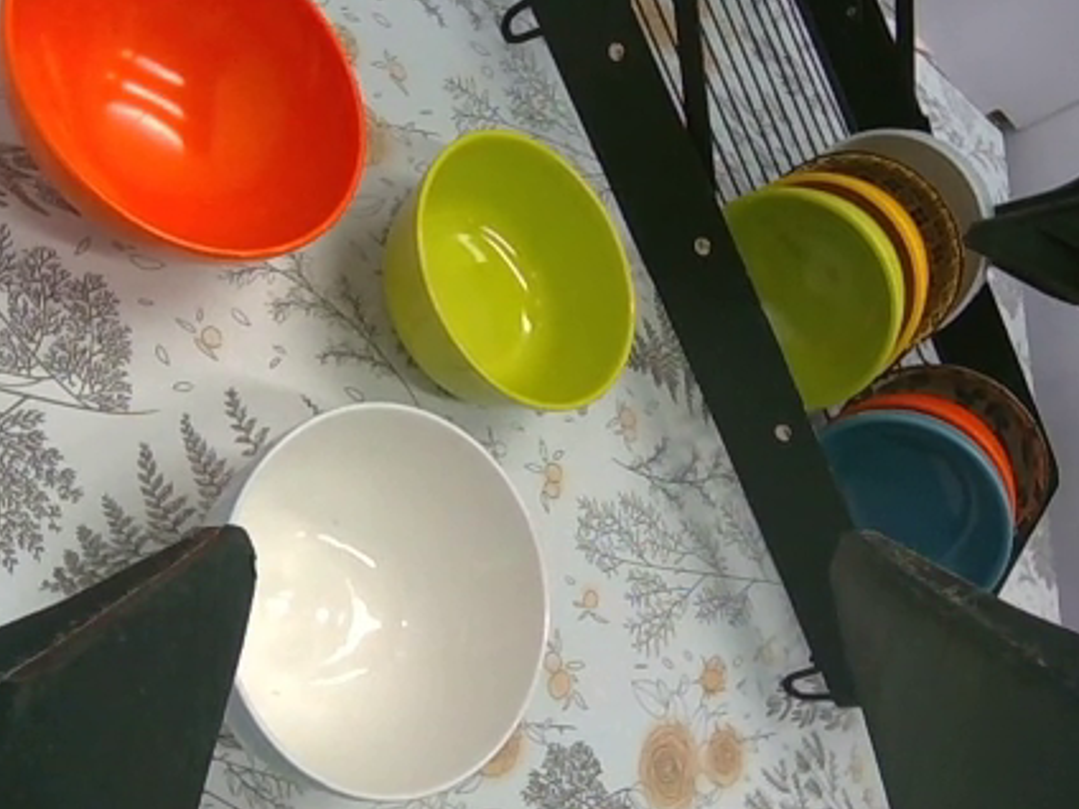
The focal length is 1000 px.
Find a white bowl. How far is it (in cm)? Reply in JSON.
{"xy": [398, 627], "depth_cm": 36.3}
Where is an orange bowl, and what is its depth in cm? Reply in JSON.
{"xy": [181, 92], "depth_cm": 32.4}
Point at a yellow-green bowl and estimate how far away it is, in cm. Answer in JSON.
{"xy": [505, 265], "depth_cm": 43.1}
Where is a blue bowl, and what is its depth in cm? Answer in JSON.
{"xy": [917, 482], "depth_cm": 51.1}
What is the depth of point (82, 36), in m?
0.294
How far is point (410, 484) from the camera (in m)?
0.341
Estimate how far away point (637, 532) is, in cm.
47.2
